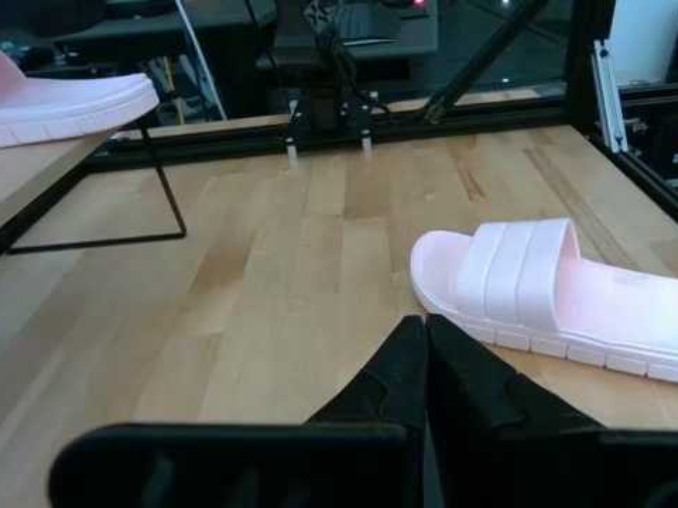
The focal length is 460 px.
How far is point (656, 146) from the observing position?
0.642 metres

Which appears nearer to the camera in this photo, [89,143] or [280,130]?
[89,143]

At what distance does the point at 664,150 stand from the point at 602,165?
20.2 cm

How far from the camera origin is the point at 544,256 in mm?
306

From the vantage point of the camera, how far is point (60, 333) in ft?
1.386

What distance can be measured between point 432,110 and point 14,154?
501 millimetres

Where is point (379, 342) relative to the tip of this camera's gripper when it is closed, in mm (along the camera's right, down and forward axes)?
(11, 48, 246)

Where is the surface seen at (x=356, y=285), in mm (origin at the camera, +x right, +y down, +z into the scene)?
(17, 29, 417)

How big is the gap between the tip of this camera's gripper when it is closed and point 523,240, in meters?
0.249

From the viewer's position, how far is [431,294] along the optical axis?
35.4 centimetres

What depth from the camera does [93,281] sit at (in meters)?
0.485

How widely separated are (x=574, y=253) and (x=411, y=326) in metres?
0.302

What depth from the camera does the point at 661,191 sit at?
461mm

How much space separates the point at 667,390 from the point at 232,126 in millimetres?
745

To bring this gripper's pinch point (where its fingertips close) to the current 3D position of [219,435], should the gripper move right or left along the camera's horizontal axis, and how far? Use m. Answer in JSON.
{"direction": "left", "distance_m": 0.030}

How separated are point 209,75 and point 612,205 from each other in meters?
0.808

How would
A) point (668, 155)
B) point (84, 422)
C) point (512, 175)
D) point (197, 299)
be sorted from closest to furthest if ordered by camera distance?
point (84, 422) → point (197, 299) → point (512, 175) → point (668, 155)

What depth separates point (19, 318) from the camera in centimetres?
45.0

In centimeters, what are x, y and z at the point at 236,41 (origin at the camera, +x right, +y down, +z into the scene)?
(-20.2, -42.5, 93.9)

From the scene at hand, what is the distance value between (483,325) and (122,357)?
0.942 feet

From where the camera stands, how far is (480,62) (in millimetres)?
613

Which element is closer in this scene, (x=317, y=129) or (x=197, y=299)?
(x=197, y=299)

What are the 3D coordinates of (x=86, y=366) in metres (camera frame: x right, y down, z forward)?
(-0.200, 0.090, 0.382)

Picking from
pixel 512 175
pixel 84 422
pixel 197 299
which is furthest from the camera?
pixel 512 175

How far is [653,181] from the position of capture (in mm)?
485

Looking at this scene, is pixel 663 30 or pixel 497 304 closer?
pixel 497 304

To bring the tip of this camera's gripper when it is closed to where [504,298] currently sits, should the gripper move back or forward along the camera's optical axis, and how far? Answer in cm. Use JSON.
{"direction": "forward", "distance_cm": 19.9}
